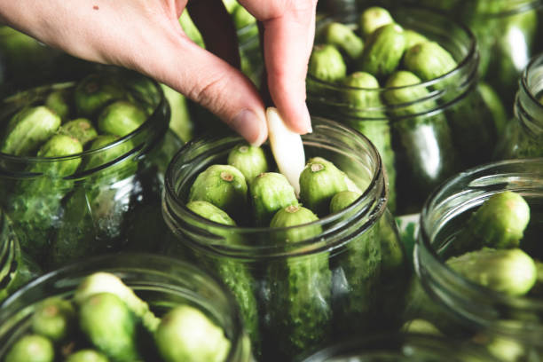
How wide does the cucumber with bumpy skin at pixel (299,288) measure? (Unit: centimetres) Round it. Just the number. 2
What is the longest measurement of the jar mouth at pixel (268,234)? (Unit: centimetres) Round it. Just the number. 9
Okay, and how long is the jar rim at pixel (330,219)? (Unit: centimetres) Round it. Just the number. 9
